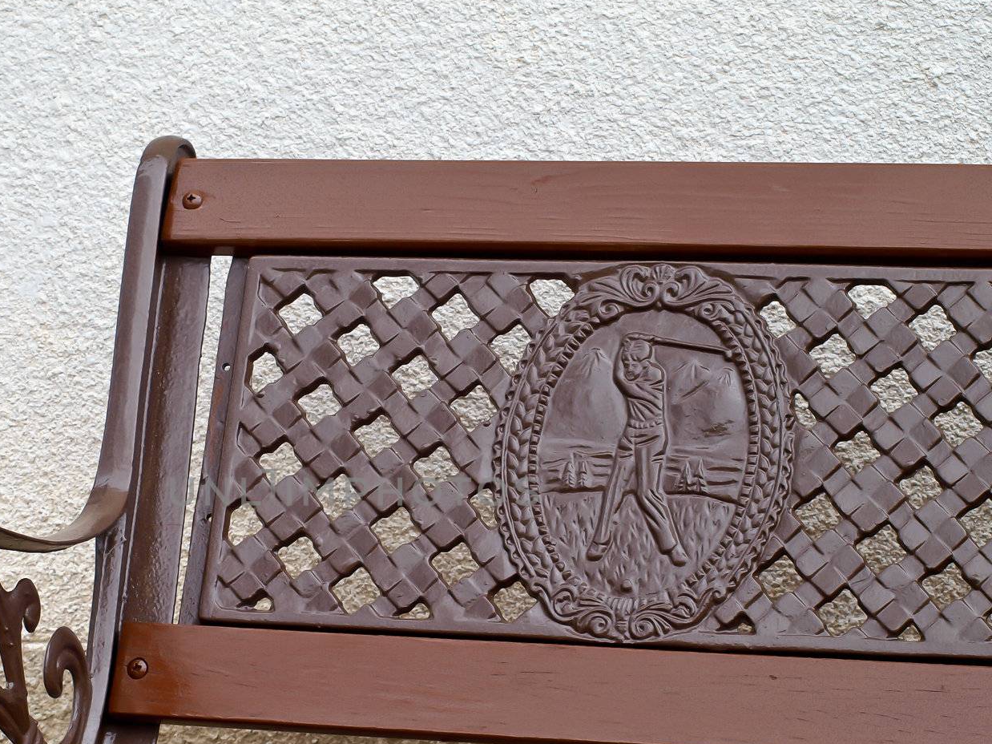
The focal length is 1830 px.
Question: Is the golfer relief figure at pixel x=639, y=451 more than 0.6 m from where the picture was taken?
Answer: Yes.

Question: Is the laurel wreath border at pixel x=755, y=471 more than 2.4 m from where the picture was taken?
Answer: No.

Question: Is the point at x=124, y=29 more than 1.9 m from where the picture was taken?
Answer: No.

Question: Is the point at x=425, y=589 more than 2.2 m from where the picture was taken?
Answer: No.

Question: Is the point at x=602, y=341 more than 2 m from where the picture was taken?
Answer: No.

